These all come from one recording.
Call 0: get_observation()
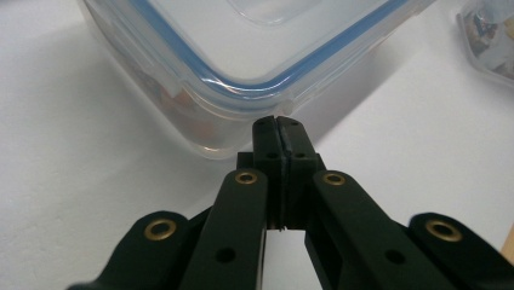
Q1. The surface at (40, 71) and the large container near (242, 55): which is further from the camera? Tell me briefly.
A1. I'd go with the large container near (242, 55).

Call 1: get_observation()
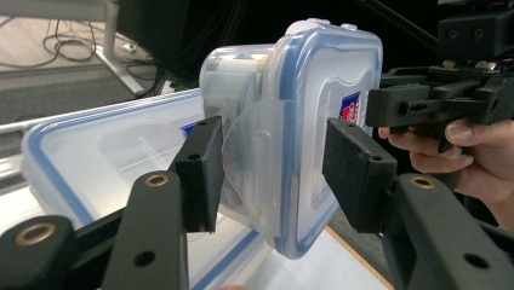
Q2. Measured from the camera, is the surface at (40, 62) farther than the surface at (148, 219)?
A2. yes

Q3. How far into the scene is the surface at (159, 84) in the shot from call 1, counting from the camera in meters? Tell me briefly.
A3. It's about 1.807 meters away.

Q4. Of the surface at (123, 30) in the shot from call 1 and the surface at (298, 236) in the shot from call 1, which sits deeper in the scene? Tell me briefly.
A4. My answer is the surface at (123, 30) in the shot from call 1.

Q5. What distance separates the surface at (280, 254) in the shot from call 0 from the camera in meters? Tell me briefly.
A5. 0.122 meters.

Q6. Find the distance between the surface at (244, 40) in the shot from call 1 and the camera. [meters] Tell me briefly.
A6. Close to 1.403 meters.

